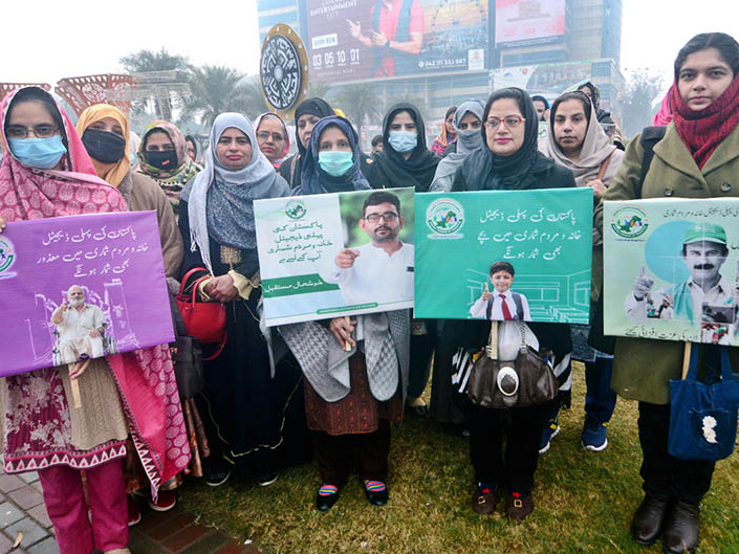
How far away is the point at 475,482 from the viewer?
2.76 metres

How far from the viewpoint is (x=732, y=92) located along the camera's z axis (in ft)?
6.10

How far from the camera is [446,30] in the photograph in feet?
222

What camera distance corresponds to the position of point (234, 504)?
2706 mm

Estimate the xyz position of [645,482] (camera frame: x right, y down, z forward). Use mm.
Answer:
(1345, 1002, 2303)

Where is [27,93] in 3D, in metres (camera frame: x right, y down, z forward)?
(-1.38, -0.74, 1.95)

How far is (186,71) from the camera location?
35.4 m

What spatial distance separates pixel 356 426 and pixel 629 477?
1.63 meters

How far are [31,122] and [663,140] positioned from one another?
263 cm

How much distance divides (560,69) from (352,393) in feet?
214

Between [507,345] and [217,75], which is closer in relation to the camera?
[507,345]

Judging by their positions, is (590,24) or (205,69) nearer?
(205,69)

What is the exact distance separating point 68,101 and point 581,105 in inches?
205

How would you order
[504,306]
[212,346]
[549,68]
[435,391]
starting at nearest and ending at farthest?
[504,306] < [212,346] < [435,391] < [549,68]

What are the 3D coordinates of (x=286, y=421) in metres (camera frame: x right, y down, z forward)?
(-0.51, 0.89, 2.93)

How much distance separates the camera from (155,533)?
2.53 metres

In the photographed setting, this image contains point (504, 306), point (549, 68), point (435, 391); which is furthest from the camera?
point (549, 68)

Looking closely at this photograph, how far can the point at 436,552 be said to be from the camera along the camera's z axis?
89.0 inches

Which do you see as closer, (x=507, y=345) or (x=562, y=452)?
(x=507, y=345)

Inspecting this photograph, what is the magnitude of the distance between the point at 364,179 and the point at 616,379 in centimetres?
167

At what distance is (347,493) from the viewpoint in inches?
107

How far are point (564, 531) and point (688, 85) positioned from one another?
82.7 inches

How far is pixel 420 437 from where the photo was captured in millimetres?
3306
